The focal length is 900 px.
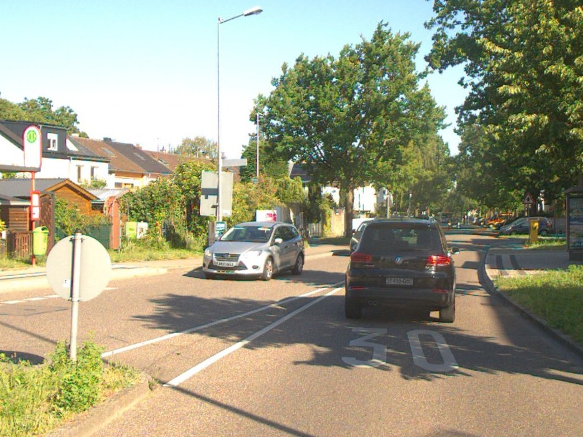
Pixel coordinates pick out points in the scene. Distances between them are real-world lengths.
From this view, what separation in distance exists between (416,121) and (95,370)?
5140 centimetres

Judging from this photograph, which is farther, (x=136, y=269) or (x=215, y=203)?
(x=215, y=203)

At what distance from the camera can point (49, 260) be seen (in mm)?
24632

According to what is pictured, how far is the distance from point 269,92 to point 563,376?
5321cm

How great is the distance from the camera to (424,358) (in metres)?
10.3

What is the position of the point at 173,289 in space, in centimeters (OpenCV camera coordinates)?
(-251, 145, 1932)

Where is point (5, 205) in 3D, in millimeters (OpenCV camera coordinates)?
(-7687, -326, 24297)

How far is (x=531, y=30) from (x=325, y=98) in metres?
37.4

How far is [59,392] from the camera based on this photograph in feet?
22.2

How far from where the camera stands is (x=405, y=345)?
1149 centimetres

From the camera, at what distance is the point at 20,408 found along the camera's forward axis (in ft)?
20.8

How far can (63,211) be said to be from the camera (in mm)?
28282

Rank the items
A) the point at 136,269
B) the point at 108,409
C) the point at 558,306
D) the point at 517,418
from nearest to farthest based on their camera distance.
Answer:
the point at 108,409
the point at 517,418
the point at 136,269
the point at 558,306

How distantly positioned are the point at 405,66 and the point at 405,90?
1.69 m

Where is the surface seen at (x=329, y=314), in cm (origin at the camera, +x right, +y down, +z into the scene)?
(64, 156, 1536)

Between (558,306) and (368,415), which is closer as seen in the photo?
(368,415)

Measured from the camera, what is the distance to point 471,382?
351 inches

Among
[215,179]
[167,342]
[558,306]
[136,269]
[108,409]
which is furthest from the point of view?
[215,179]

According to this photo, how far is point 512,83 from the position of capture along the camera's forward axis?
1902cm

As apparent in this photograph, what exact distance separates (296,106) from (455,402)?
48.7 m

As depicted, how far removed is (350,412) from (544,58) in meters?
12.0

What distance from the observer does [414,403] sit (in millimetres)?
7812

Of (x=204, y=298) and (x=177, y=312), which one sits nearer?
(x=177, y=312)
